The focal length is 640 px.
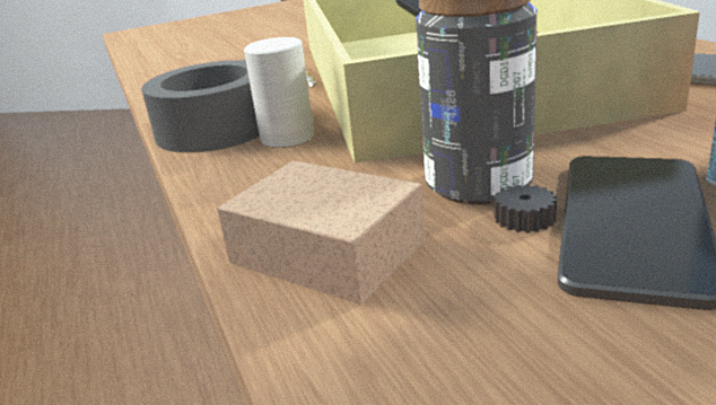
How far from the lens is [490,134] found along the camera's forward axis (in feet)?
1.217

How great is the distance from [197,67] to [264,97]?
0.126 meters

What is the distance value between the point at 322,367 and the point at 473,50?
0.612 feet

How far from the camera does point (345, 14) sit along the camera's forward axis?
794 millimetres

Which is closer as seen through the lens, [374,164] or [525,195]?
[525,195]

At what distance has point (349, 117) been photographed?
0.459 m

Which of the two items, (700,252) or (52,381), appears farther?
(52,381)

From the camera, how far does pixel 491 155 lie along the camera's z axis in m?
0.377

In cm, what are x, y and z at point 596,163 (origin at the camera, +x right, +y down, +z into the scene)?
(15.3, -2.5, 41.5)

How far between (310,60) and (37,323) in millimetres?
1531

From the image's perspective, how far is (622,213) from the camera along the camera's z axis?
1.166 feet

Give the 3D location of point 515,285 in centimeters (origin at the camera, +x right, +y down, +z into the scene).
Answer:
(7.8, 4.1, 32.0)

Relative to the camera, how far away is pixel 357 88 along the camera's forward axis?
0.451m

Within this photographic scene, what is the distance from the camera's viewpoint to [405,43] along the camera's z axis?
0.772m

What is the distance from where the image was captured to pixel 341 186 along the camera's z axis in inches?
14.01

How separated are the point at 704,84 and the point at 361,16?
1.326 feet

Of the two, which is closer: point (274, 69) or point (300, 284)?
point (300, 284)
